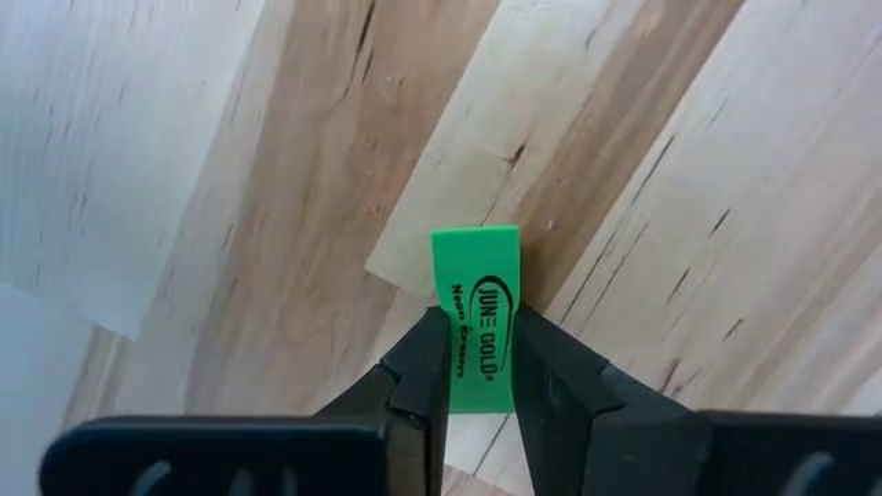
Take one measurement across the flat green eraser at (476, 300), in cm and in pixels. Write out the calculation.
Physical span: about 4.4 cm
Edges: (475, 228), (480, 412)
Apparent span = sqrt((480 - 475)^2 + (412 - 228)^2) = 184 px
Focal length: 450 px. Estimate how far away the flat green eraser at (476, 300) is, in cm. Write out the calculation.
Depth = focal length * physical span / apparent span = 450 * 4.4 / 184 = 10.8 cm
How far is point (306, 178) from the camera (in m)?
0.102
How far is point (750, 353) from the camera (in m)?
0.109
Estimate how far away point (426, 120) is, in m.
0.097
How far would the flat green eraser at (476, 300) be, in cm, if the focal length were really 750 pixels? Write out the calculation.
Depth = focal length * physical span / apparent span = 750 * 4.4 / 184 = 17.9 cm
